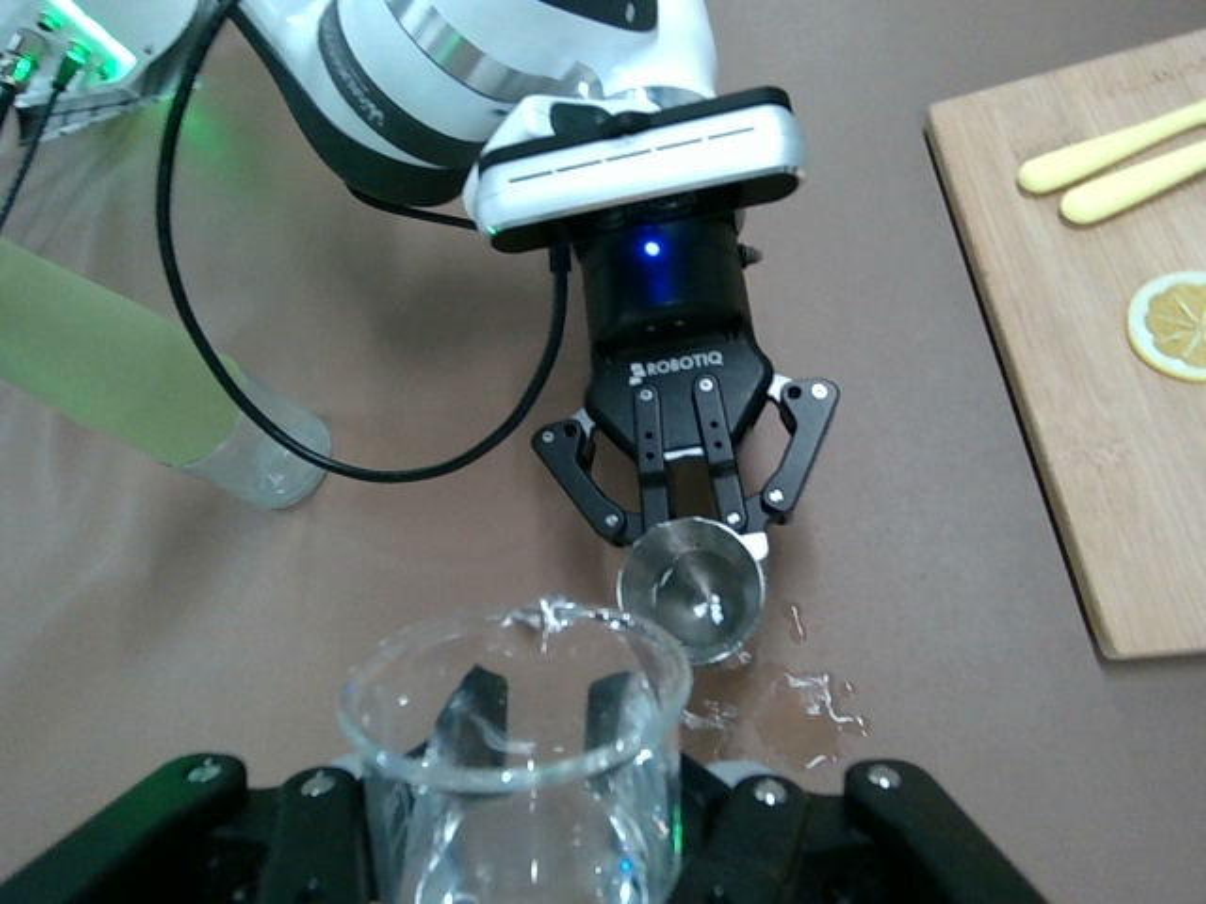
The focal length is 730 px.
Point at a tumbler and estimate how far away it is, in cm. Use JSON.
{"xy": [519, 744], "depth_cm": 13.8}
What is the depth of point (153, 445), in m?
0.393
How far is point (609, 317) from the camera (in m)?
0.278
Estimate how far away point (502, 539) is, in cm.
43.3
